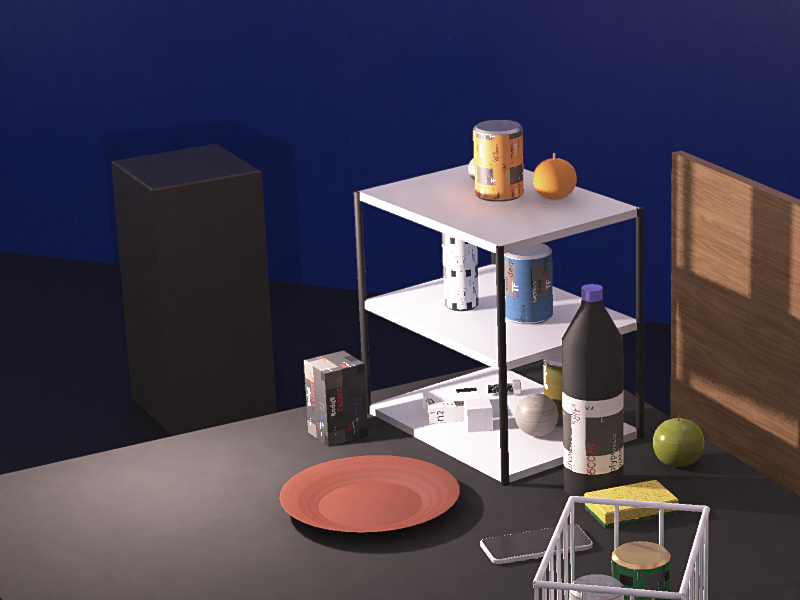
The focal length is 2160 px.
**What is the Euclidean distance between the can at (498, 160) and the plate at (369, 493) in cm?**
About 53 cm.

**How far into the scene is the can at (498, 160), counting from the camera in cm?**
325 cm from the camera.

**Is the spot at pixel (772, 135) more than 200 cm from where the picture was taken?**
yes

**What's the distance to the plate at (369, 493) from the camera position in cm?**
Roughly 318 cm from the viewpoint.

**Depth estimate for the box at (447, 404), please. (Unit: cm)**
It's 339 cm away.

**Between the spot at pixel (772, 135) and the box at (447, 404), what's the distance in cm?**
It's about 230 cm.

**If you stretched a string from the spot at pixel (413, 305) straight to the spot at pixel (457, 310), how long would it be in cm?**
About 8 cm apart.

